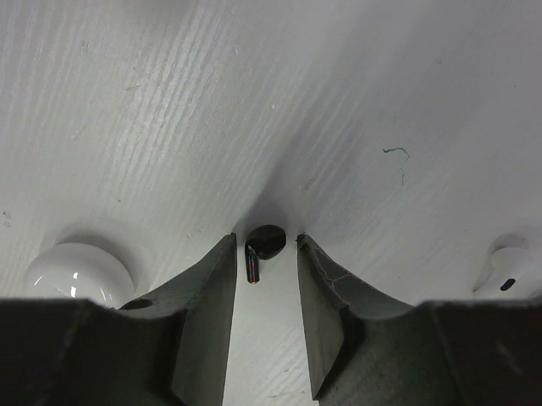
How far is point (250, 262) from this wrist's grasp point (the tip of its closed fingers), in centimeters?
1.3

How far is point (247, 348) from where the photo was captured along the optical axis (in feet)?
0.60

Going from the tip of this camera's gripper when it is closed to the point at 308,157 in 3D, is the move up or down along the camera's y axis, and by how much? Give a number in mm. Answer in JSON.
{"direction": "up", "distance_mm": 36}

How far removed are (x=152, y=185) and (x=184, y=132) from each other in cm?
2.9

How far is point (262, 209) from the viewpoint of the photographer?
14.5cm

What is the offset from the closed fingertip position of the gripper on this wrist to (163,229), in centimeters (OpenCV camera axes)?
(-4.7, -0.5, 0.2)

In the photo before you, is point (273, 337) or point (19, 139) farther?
point (273, 337)

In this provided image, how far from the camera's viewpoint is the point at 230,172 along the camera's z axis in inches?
5.43

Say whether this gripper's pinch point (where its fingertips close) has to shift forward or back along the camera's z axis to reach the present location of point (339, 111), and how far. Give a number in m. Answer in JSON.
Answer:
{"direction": "back", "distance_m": 0.024}

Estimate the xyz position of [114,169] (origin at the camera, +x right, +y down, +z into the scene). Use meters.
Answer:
(-0.066, -0.015, 0.140)

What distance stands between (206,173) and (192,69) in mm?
41

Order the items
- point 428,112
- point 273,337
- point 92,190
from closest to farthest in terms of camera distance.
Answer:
point 428,112 < point 92,190 < point 273,337

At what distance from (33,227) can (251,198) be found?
0.11 m

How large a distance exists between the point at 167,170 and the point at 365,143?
82 mm

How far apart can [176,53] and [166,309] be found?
0.305 ft

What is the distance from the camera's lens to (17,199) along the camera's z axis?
5.84 inches

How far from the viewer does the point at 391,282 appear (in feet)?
0.52

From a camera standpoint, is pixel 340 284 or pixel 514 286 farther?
pixel 514 286

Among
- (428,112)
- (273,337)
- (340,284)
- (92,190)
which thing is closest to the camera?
(340,284)

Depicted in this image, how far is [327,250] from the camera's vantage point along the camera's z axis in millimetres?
152

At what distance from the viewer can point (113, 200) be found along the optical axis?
0.15m

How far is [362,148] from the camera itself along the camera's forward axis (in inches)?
5.15

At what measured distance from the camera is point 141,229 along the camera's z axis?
0.15m

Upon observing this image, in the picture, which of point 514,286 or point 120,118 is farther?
point 514,286

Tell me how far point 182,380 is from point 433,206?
12.0cm

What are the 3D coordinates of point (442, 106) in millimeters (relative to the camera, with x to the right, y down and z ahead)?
(64, -37, 122)

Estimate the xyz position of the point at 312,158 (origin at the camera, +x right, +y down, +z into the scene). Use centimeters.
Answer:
(1.7, -1.8, 13.4)
